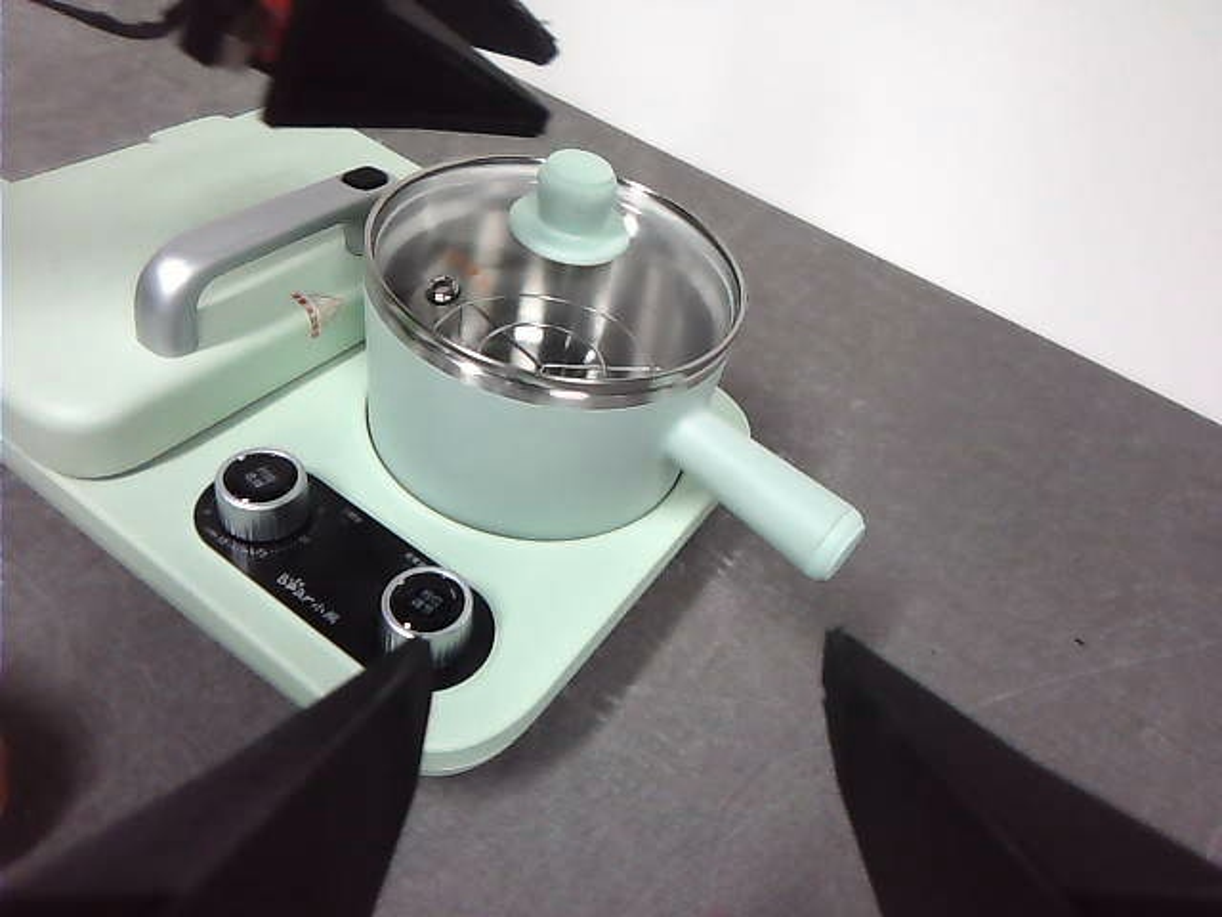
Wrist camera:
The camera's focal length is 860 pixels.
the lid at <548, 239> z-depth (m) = 0.34
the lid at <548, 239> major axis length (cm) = 16
